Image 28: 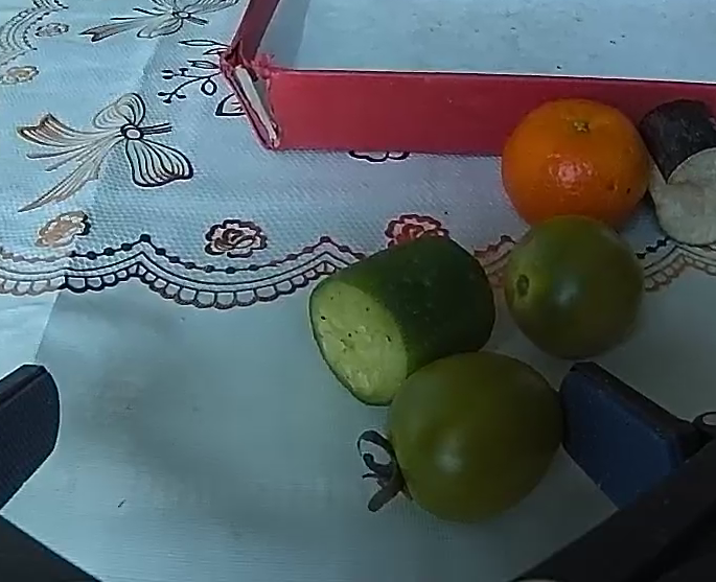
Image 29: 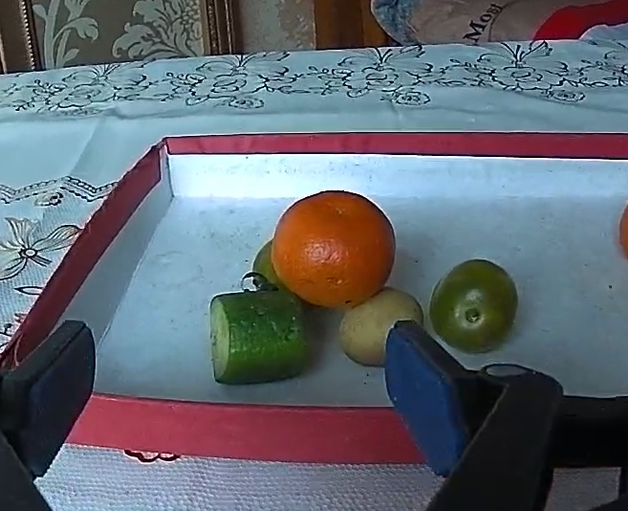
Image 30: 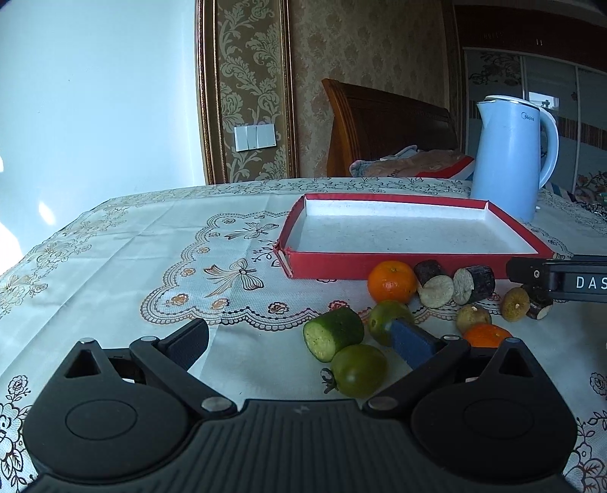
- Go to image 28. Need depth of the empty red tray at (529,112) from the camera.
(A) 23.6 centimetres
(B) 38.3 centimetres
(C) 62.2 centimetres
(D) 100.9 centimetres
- (A)
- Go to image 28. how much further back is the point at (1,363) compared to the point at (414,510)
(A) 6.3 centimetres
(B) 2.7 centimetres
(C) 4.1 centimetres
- (B)
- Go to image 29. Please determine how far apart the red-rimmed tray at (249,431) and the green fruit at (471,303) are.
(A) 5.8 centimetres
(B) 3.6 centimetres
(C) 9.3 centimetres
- (C)
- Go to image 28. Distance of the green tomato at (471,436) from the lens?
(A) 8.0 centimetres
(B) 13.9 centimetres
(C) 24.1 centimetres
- (B)
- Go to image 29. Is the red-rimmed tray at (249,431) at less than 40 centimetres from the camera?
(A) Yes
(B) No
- (A)
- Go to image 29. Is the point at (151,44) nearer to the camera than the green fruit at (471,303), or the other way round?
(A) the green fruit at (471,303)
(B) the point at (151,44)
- (A)
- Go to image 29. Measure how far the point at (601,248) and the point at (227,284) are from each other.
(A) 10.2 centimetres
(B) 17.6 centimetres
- (B)
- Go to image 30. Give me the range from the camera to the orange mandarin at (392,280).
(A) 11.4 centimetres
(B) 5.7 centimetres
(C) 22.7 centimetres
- (C)
